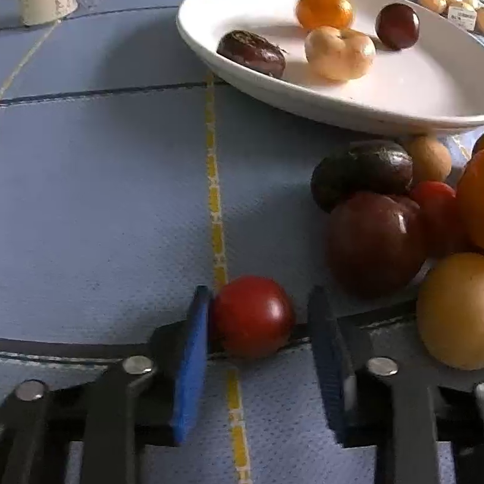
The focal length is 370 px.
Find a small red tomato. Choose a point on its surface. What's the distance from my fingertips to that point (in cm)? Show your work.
Where the fingertips would meet: at (260, 299), depth ≈ 13.1 cm
Small red tomato: at (253, 315), depth ≈ 10.6 cm
Ahead = object depth - fingertip depth = 10.6 - 13.1 = -2.5 cm
Right of the fingertips ≈ -0.2 cm
Down from the fingertips ≈ -0.2 cm
Total distance = √(ahead² + right² + down²) = √((-2.5)² + (-0.2)² + (-0.2)²) = 2.5 cm
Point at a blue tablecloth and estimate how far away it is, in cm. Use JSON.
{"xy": [51, 186], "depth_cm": 15.8}
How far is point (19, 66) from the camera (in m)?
0.23
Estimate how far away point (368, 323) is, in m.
0.13
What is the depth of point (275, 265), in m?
0.14
